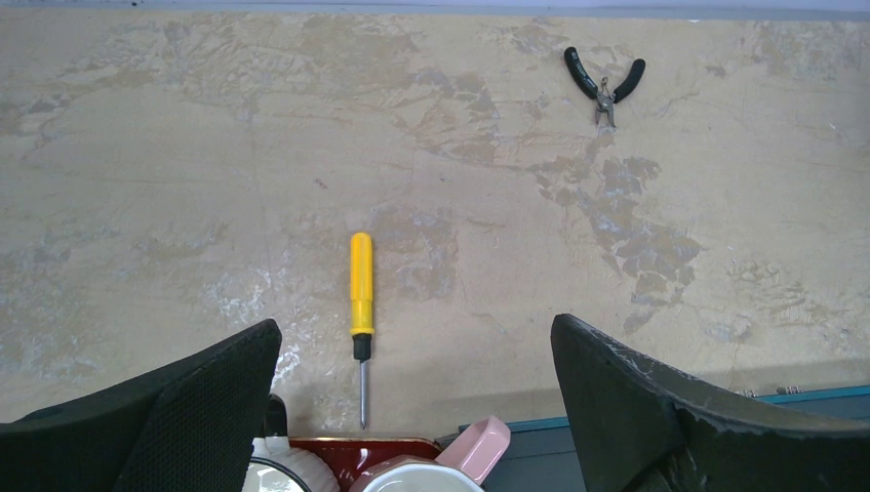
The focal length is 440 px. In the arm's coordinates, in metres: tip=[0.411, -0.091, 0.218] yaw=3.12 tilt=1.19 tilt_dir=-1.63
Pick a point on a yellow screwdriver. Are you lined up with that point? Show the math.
Yellow screwdriver: at (360, 241)
Spot straight below the gripper: (399, 375)
Gap right in the image ~ -0.035 m
Gap up in the image ~ 0.101 m
Image right, in the arm's axes = (cos(yaw), sin(yaw)) = (cos(3.12), sin(3.12)) = (-1.000, 0.022)
Image up, in the arm's axes = (-sin(yaw), cos(yaw)) = (-0.022, -1.000)
Move = gap right * image right + gap up * image up = -0.035 * (-1.000, 0.022) + 0.101 * (-0.022, -1.000) = (0.033, -0.102) m
Target = tip + move = (0.411, -0.091) + (0.033, -0.102) = (0.444, -0.193) m
Length of the move = sqrt(0.033**2 + (-0.102)**2) = 0.107 m
Lined up (within 0.02 m)? 0.107 >= 0.02, so no
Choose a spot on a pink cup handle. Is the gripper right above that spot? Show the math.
Pink cup handle: at (472, 455)
Spot straight below the gripper: (399, 375)
Gap right in the image ~ 0.038 m
Gap up in the image ~ -0.048 m
Image right, in the arm's axes = (cos(yaw), sin(yaw)) = (cos(3.12), sin(3.12)) = (-1.000, 0.022)
Image up, in the arm's axes = (-sin(yaw), cos(yaw)) = (-0.022, -1.000)
Move = gap right * image right + gap up * image up = 0.038 * (-1.000, 0.022) + (-0.048) * (-0.022, -1.000) = (-0.037, 0.049) m
Target = tip + move = (0.411, -0.091) + (-0.037, 0.049) = (0.374, -0.042) m
Length of the move = sqrt((-0.037)**2 + 0.049**2) = 0.061 m
Lined up (within 0.02 m)? 0.061 >= 0.02, so no
